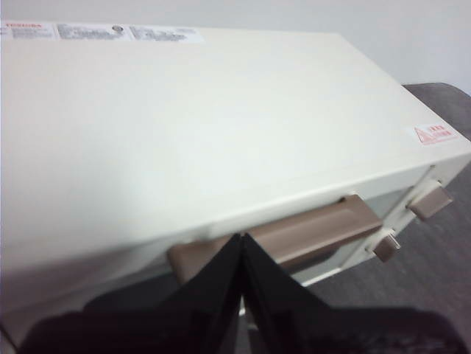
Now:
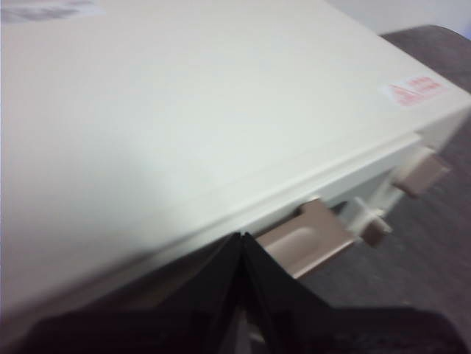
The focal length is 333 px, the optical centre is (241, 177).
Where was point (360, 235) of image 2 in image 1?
[373, 250]
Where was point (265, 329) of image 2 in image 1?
on the gripper
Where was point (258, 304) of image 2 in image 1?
on the gripper
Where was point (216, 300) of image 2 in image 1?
on the gripper
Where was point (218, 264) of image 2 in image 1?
on the gripper
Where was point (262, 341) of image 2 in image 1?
on the gripper
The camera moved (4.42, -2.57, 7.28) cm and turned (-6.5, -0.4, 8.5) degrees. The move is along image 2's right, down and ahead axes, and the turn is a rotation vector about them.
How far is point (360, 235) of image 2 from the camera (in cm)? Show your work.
Same point in image 1: (373, 250)
Lens distortion: small
With the camera's turn undone = (373, 250) rotated by (6.5, 0.4, -8.5) degrees = (380, 191)
Shift in y = 191 - 235 = -44 px
Pixels from centre = 191 - 177 = 14 px
Depth = (focal length × move down - pixels from centre × move ahead) / shift = (333 × (-2.57) - 14 × 7.28) / (-44) = (-855.81 - 101.92) / (-44) = -957.73 / (-44) = 21.8 cm
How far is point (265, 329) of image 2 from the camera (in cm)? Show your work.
Same point in image 1: it moves with the camera, so can't triangulate
Estimated depth ≈ 8.0 cm
